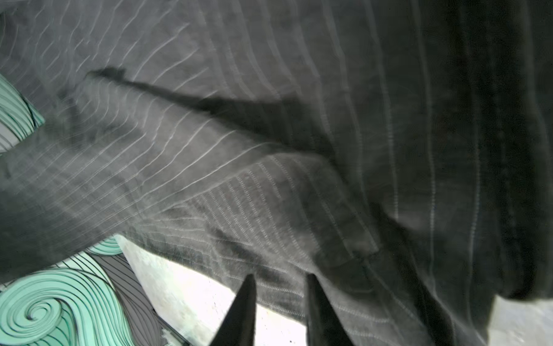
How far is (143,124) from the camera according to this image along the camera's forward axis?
0.491 feet

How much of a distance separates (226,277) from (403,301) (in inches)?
5.16

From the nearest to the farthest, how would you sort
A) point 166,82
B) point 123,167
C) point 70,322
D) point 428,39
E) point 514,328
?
point 428,39 → point 514,328 → point 166,82 → point 123,167 → point 70,322

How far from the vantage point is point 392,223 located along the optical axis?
0.09 m

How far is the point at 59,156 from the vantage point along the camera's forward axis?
22.3 centimetres

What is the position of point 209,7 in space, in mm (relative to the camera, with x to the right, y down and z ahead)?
(-31, -73, 95)

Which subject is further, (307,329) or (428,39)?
(307,329)

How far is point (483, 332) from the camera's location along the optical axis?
0.08 metres

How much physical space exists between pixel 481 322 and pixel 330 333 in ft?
0.21

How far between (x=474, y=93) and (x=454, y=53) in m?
0.01

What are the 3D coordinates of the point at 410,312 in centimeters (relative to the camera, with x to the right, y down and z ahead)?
(5.7, 5.6, 8.9)

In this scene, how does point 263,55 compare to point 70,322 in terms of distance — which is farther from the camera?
point 70,322

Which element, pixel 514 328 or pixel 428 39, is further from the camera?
pixel 514 328

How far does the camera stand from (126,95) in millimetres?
151

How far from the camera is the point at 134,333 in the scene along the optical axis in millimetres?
627

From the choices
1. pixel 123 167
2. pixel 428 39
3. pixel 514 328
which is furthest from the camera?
pixel 123 167

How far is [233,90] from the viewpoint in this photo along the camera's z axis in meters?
0.11

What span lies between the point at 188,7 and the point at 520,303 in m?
0.18

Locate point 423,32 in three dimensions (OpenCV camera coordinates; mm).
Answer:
(44, -39, 60)

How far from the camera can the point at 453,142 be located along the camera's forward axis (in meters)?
0.07

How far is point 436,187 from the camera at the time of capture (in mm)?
74

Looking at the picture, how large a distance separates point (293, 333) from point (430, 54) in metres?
0.21

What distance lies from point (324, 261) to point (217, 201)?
83mm
